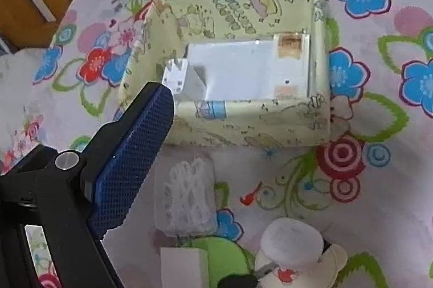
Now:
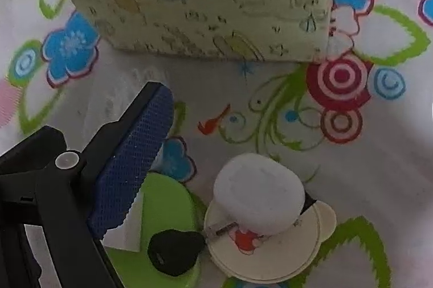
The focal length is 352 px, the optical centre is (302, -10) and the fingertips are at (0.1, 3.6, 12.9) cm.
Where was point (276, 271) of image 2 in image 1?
out of view
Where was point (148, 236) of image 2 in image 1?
[216, 281]
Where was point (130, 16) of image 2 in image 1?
[178, 127]
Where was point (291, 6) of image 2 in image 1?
[301, 118]
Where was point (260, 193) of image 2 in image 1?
[292, 243]
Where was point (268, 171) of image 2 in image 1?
[296, 228]
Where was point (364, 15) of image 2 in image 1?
[356, 101]
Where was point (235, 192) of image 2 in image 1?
[274, 244]
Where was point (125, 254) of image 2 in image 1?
out of view
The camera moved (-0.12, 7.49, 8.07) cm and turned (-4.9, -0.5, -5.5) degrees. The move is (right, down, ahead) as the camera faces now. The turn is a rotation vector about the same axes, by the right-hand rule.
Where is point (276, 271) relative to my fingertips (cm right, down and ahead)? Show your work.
Same point in image 1: out of view, so can't triangulate
Depth by eye ≈ 15.8 cm
Right of the camera ≈ -1.6 cm
Down from the camera ≈ 16.5 cm
From the fingertips = (right, down, depth) − fingertips = (-1.6, 16.5, 15.8) − (0.1, 3.6, 12.9) = (-1.7, 12.9, 2.9) cm
If I closed now, would that point be between the fingertips? no
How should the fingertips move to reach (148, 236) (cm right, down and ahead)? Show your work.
Same point in image 1: (216, 281)
Lens distortion: too large to triangulate
Depth by eye ≈ 17.1 cm
Right of the camera ≈ -10.0 cm
Down from the camera ≈ 16.0 cm
From the fingertips = (right, down, depth) − fingertips = (-10.0, 16.0, 17.1) − (0.1, 3.6, 12.9) = (-10.1, 12.4, 4.2) cm
If I closed now, would that point be between the fingertips? no
